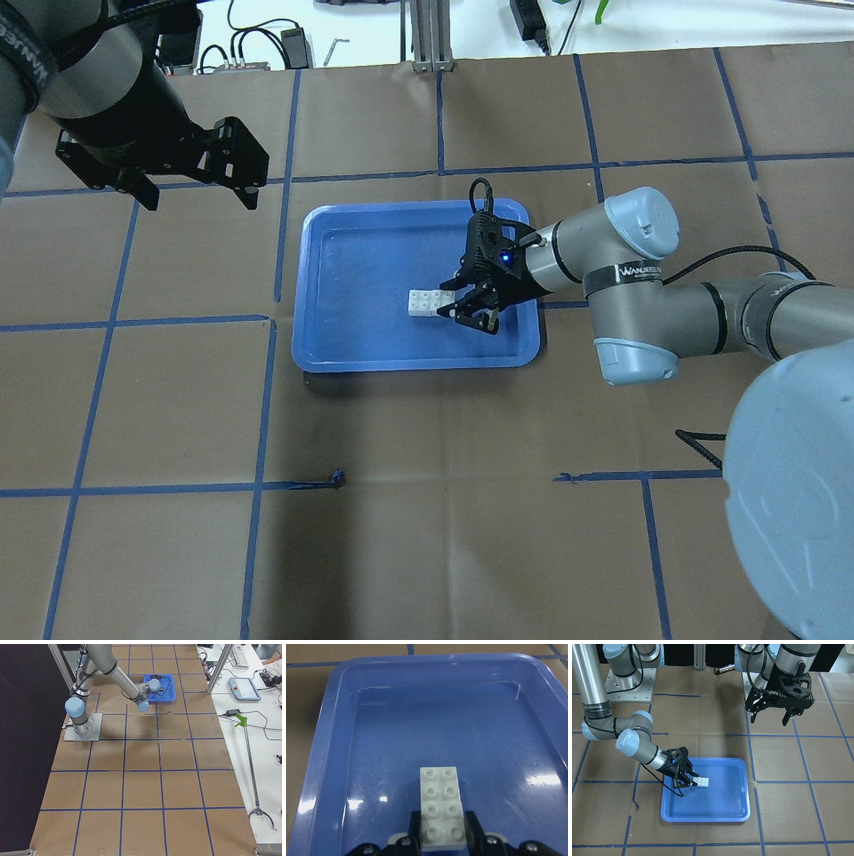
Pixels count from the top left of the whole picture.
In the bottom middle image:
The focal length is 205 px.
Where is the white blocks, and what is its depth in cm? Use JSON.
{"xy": [441, 807], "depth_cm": 15.9}
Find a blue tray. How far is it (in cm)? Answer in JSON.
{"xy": [396, 732], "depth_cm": 22.8}
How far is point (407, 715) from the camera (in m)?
0.244
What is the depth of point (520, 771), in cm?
20.6
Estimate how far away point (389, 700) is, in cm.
25.7
